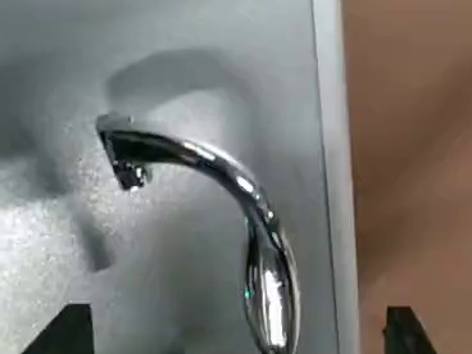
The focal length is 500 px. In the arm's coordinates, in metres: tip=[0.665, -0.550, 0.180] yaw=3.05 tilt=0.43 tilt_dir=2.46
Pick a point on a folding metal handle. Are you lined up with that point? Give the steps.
Folding metal handle: at (255, 262)
Where the gripper would land: (226, 279)
Gap right in the picture: about 0.007 m
Gap up in the picture: about 0.014 m
Picture right, in the arm's axes = (cos(yaw), sin(yaw)) = (cos(3.05), sin(3.05)) = (-0.996, 0.091)
Picture up, in the arm's axes = (-sin(yaw), cos(yaw)) = (-0.091, -0.996)
Move = gap right * picture right + gap up * picture up = 0.007 * (-0.996, 0.091) + 0.014 * (-0.091, -0.996) = (-0.008, -0.013) m
Goal = tip + move = (0.665, -0.550) + (-0.008, -0.013) = (0.657, -0.563) m
Length of the move = sqrt((-0.008)^2 + (-0.013)^2) = 0.015 m
Lined up (within 0.02 m)? 0.015 < 0.02, so yes
